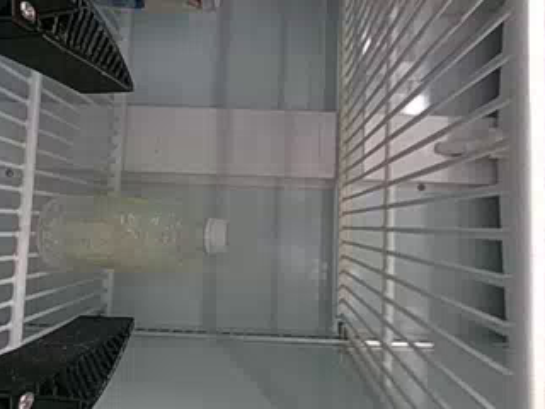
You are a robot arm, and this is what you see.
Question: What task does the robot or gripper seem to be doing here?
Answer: It seems to be picking up or placing a bottle on a wire rack.

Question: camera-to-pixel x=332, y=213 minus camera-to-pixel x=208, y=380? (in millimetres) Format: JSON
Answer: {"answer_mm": 163}

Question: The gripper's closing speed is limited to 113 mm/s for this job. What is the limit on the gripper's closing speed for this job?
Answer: The closing speed is limited to 113 mm/s.

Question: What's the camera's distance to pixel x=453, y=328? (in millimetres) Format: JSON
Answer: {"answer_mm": 457}

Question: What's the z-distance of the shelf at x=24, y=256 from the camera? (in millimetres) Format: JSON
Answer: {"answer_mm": 276}

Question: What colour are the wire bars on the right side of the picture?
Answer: The wire bars are white.

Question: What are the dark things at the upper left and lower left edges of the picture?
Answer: The gripper's black fingers

